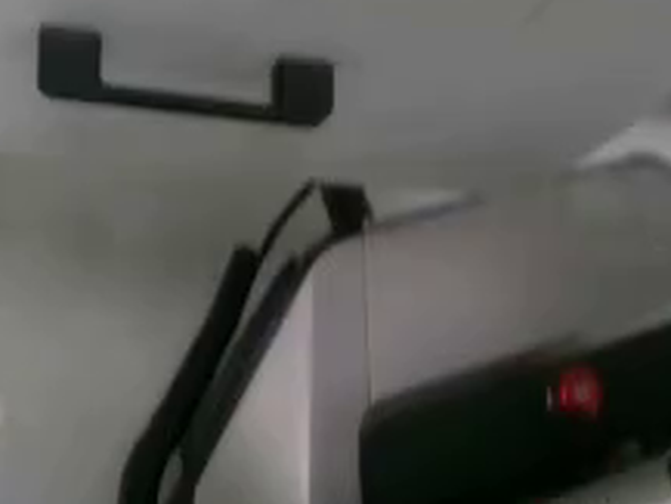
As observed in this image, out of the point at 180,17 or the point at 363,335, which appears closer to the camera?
the point at 180,17

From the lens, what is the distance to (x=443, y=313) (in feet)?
1.888

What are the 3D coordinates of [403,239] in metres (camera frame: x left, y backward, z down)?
(-0.036, -0.583, -0.008)

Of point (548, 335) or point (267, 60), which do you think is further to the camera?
point (548, 335)

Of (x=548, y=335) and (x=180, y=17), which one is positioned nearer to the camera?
(x=180, y=17)

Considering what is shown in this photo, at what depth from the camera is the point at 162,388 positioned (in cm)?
72.4

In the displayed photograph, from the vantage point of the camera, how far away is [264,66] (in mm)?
342

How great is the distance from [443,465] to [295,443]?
8.1cm

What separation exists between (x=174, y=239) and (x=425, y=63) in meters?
0.418

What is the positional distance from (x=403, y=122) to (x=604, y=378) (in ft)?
0.882

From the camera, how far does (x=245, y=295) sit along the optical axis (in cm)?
71.1

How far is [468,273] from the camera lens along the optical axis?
586 millimetres

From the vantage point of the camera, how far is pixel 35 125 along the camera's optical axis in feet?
1.231

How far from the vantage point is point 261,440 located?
555 millimetres

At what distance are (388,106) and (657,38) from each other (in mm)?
97

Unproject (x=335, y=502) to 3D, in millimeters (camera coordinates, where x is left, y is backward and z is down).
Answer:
(2, -540, 129)

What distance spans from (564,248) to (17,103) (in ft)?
1.183

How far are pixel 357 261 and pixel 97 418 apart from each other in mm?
250

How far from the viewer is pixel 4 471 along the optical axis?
0.683m

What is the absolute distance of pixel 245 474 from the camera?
21.75 inches

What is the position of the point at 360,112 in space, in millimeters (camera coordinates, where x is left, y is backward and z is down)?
(-8, -387, -53)
